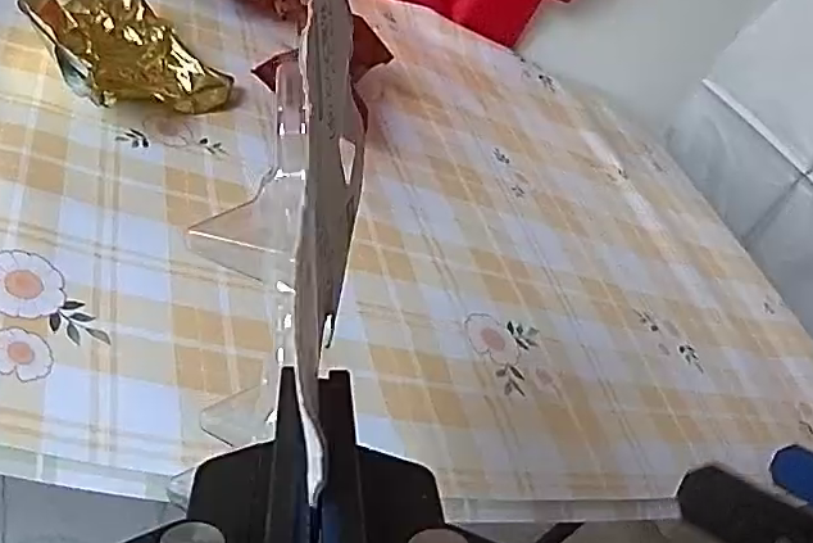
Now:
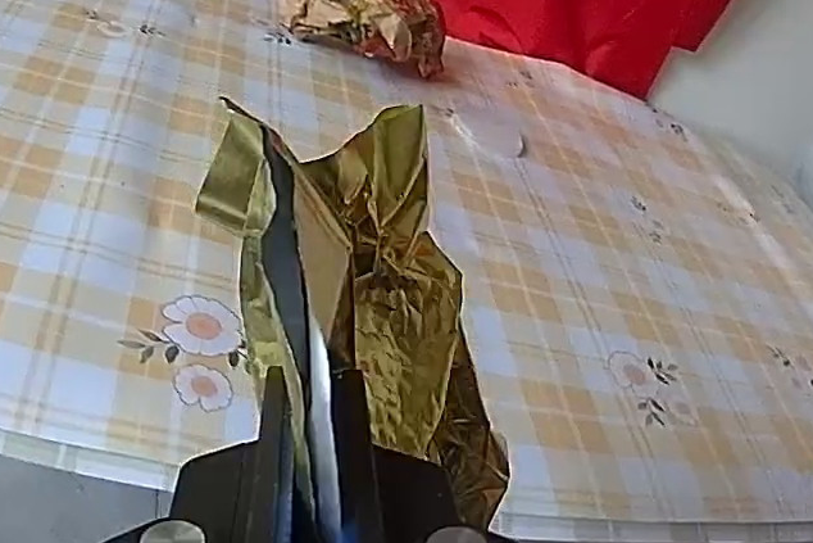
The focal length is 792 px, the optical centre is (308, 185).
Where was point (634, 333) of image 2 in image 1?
[493, 294]
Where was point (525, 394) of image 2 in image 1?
[374, 361]
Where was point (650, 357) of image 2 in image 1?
[510, 320]
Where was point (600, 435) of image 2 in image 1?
[455, 406]
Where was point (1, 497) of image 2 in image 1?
out of view
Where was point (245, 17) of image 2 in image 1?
out of view
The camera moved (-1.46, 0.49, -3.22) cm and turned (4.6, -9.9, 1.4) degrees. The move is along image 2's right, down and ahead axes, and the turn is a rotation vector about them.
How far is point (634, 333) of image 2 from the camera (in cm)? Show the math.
Match in image 1: (493, 294)
Lens distortion: too large to triangulate
Depth by eye ~ 48.8 cm
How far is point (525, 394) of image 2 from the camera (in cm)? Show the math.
Match in image 1: (374, 361)
Lens distortion: too large to triangulate
Depth by eye ~ 40.4 cm
